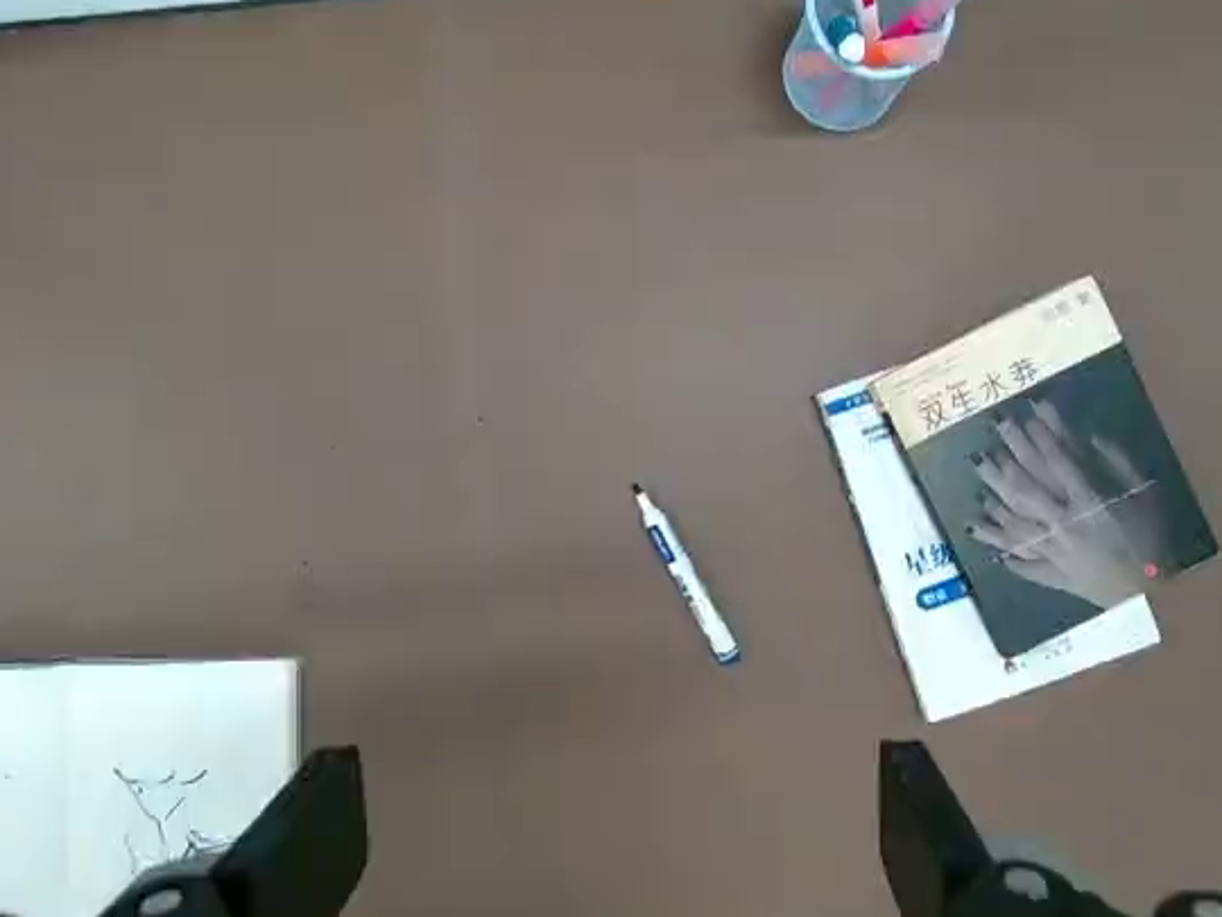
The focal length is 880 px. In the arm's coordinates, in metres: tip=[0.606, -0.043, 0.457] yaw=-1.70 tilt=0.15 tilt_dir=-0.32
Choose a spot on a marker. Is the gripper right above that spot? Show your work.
Marker: pixel (670, 551)
Going straight down, the gripper lands at: (649, 539)
Gap right in the image ~ 0.014 m
Gap up in the image ~ -0.007 m
Image right, in the arm's axes = (cos(yaw), sin(yaw)) = (cos(-1.70), sin(-1.70)) = (-0.129, -0.992)
Image up, in the arm's axes = (-sin(yaw), cos(yaw)) = (0.992, -0.129)
Move = gap right * image right + gap up * image up = 0.014 * (-0.129, -0.992) + (-0.007) * (0.992, -0.129) = (-0.009, -0.013) m
Goal = tip + move = (0.606, -0.043) + (-0.009, -0.013) = (0.597, -0.056) m
Length of the move = sqrt((-0.009)**2 + (-0.013)**2) = 0.016 m
Lined up (within 0.02 m)? 0.016 < 0.02, so yes
